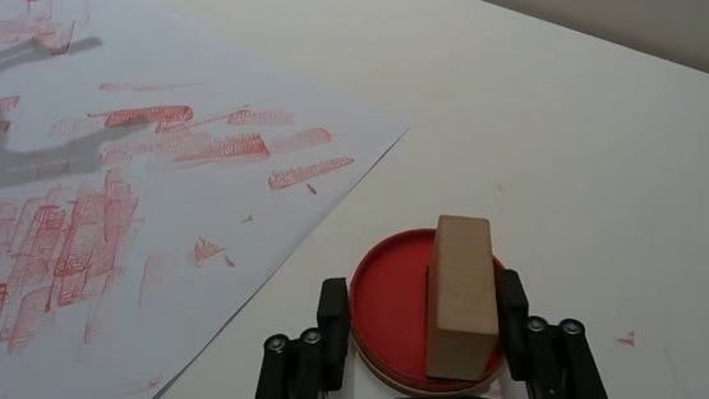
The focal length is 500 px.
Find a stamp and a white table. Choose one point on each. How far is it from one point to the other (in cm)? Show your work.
Stamp: at (460, 293), depth ≈ 15.8 cm
White table: at (613, 140), depth ≈ 28.1 cm
Difference across the image ≈ 11.2 cm
Depth difference = 28.1 - 15.8 = 12.3 cm
Distance = sqrt(difference across the image^2 + depth difference^2) = sqrt(11.2^2 + 12.3^2) = 16.6 cm
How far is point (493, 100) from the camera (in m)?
0.294
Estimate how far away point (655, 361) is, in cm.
19.3
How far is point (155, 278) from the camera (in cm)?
19.5
